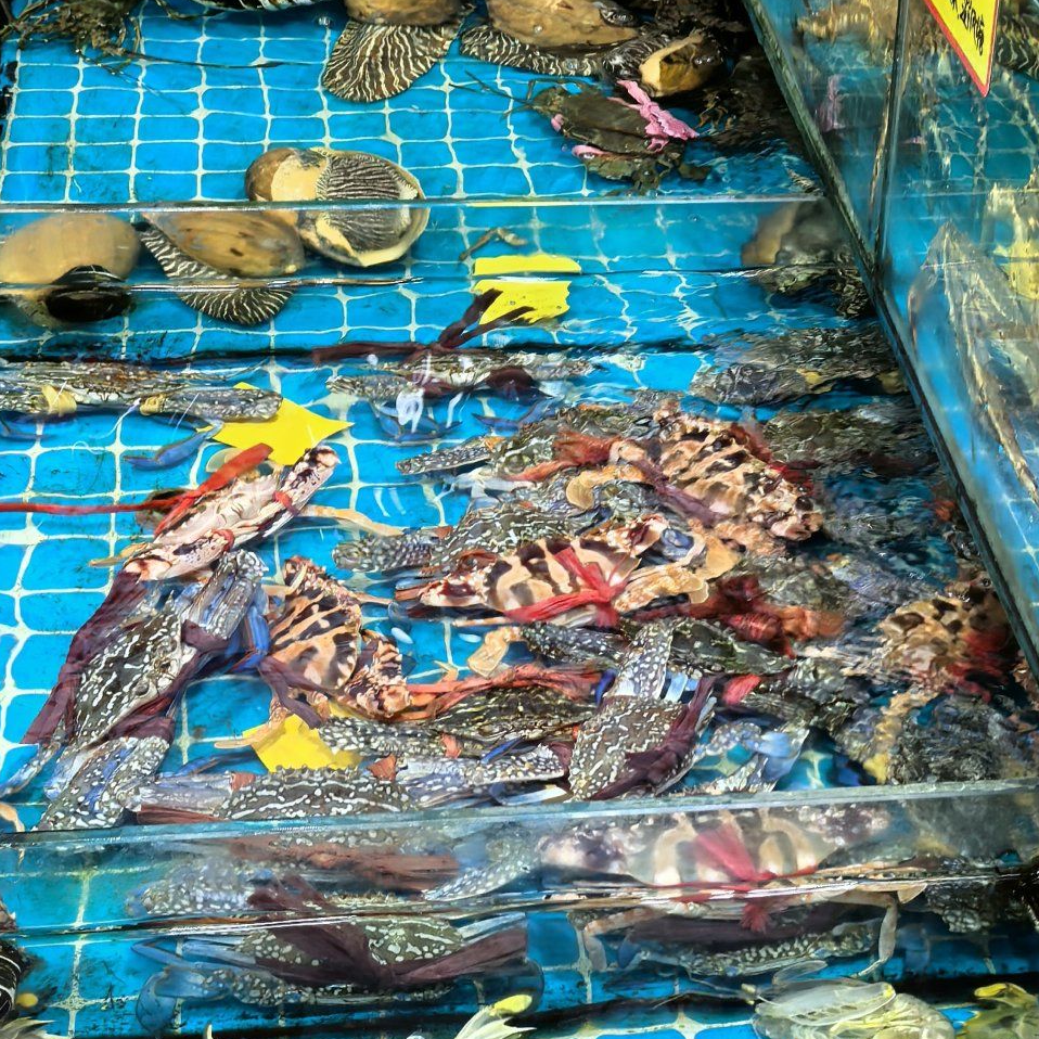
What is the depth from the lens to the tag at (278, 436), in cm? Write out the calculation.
Opposite edges: (213, 435), (344, 423)
Physical size parallel to the image plane: about 8.8 cm
Apparent size = sqrt((344 - 213)^2 + (435 - 423)^2) = 132 px
Focal length: about 2310 px
Depth = focal length * physical size / apparent size = 2310 * 8.8 / 132 = 154.0 cm
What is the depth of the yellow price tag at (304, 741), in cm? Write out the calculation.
Opposite edges: (243, 736), (354, 759)
Physical size parallel to the image plane: about 6.5 cm
Apparent size = sqrt((354 - 243)^2 + (759 - 736)^2) = 113 px
Depth = focal length * physical size / apparent size = 2310 * 6.5 / 113 = 132.9 cm
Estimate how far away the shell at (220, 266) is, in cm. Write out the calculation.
Opposite edges: (146, 249), (303, 249)
Physical size parallel to the image plane: about 11.2 cm
Apparent size = 303 - 146 = 157 px
Depth = focal length * physical size / apparent size = 2310 * 11.2 / 157 = 164.8 cm
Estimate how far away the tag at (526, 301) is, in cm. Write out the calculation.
Opposite edges: (474, 289), (568, 281)
Physical size parallel to the image plane: about 6.8 cm
Apparent size = sqrt((568 - 474)^2 + (289 - 281)^2) = 94 px
Depth = focal length * physical size / apparent size = 2310 * 6.8 / 94 = 167.1 cm
